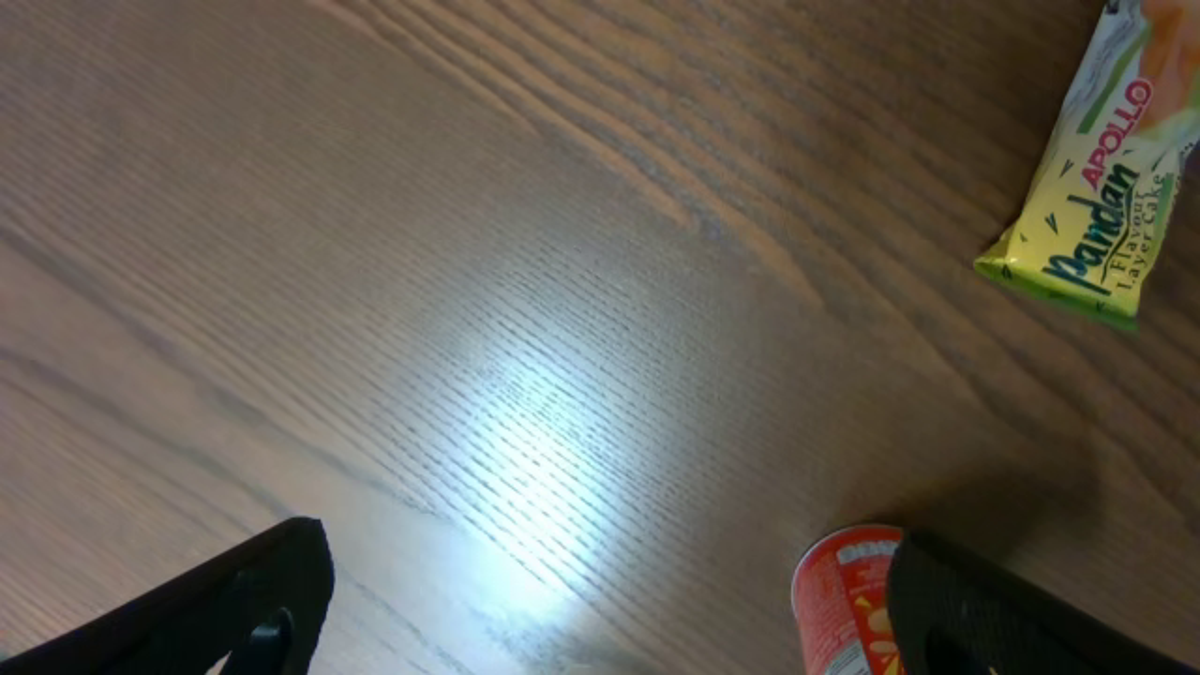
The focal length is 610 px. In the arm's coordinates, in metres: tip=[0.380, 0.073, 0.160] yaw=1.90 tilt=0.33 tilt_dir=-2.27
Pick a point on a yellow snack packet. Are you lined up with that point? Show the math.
Yellow snack packet: pixel (1073, 254)
Going straight down, the gripper lands at: (671, 350)
Offset right in the image ≈ 0.137 m
Offset up in the image ≈ 0.045 m
Image right, in the arm's axes = (cos(yaw), sin(yaw)) = (cos(1.90), sin(1.90)) = (-0.323, 0.946)
Image up, in the arm's axes = (-sin(yaw), cos(yaw)) = (-0.946, -0.323)
Move = offset right · image right + offset up · image up = 0.137 · (-0.323, 0.946) + 0.045 · (-0.946, -0.323) = (-0.087, 0.115) m
Goal = tip + move = (0.380, 0.073) + (-0.087, 0.115) = (0.293, 0.188) m
Distance to move = √((-0.087)² + 0.115²) = 0.144 m
Lined up (within 0.02 m)? 0.144 ≥ 0.02, so no
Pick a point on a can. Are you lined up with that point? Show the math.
Can: pixel (839, 582)
Going straight down, the gripper lands at: (671, 350)
Offset right in the image ≈ 0.069 m
Offset up in the image ≈ -0.081 m
Image right, in the arm's axes = (cos(yaw), sin(yaw)) = (cos(1.90), sin(1.90)) = (-0.323, 0.946)
Image up, in the arm's axes = (-sin(yaw), cos(yaw)) = (-0.946, -0.323)
Move = offset right · image right + offset up · image up = 0.069 · (-0.323, 0.946) + (-0.081) · (-0.946, -0.323) = (0.054, 0.091) m
Goal = tip + move = (0.380, 0.073) + (0.054, 0.091) = (0.434, 0.164) m
Distance to move = √(0.054² + 0.091²) = 0.106 m
Lined up (within 0.02 m)? 0.106 ≥ 0.02, so no
